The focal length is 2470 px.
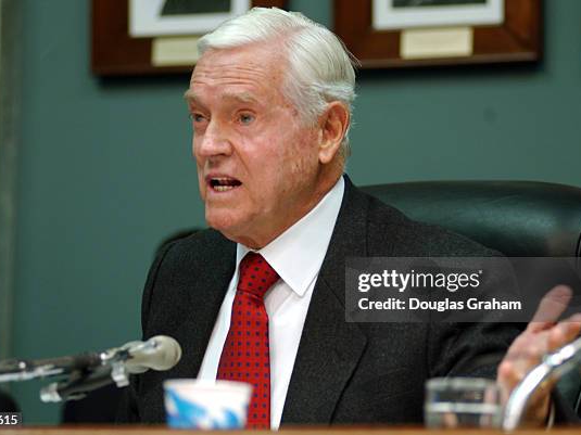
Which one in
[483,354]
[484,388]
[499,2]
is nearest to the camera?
[484,388]

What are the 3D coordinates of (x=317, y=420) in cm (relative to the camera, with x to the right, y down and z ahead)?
(5, 37, 453)

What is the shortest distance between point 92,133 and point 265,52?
3025 mm

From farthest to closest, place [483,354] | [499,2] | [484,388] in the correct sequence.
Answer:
[499,2] > [483,354] > [484,388]

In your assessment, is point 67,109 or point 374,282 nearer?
point 374,282

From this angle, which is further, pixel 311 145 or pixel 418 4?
pixel 418 4

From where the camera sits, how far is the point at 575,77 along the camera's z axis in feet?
22.9

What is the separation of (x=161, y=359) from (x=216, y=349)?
1.42 m

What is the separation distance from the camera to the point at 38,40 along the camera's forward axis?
26.4 feet

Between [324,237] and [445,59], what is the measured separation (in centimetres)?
212

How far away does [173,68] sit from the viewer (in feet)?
24.7

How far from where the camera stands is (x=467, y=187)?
513 centimetres

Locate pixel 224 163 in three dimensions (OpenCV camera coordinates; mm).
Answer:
(-132, -108, 4910)

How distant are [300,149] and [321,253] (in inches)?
8.9

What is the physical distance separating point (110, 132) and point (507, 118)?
1.43m

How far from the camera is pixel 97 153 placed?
7.92m

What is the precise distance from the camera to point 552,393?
3679 millimetres

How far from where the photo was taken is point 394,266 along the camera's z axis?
15.8 ft

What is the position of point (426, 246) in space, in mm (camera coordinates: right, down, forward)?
(265, 57, 4813)

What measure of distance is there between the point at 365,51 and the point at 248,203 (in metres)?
2.37

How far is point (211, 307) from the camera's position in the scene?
5050 millimetres

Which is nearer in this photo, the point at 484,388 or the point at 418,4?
the point at 484,388

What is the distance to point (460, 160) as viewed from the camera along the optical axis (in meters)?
7.19
